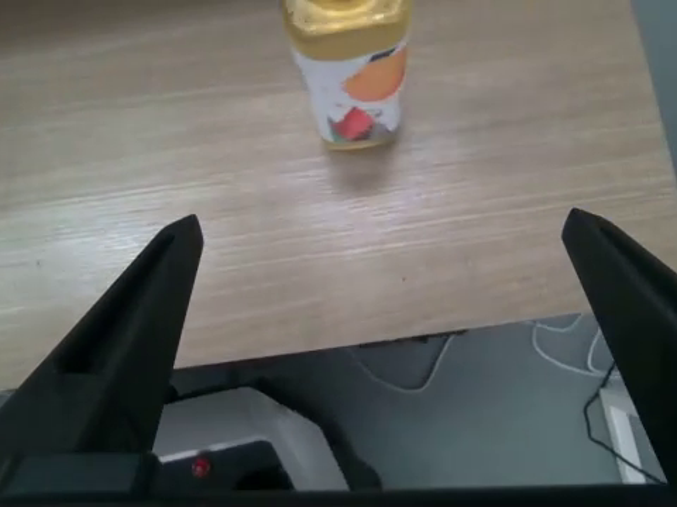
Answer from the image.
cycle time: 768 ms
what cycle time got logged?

The logged cycle time is 768 ms.

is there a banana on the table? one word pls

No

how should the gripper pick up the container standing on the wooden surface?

Close both fingers evenly around its sides with moderate force and keep it upright as you lift.

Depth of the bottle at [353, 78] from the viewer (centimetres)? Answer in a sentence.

The picture puts the bottle at [353, 78] at a depth of 24.0 centimeters.

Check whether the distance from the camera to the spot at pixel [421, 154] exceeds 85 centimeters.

no

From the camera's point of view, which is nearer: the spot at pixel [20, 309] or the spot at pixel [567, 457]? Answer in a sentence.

From the camera's viewpoint, the closer of the spot at pixel [20, 309] and the spot at pixel [567, 457] is the spot at pixel [20, 309].

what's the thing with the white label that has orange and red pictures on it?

a bottle

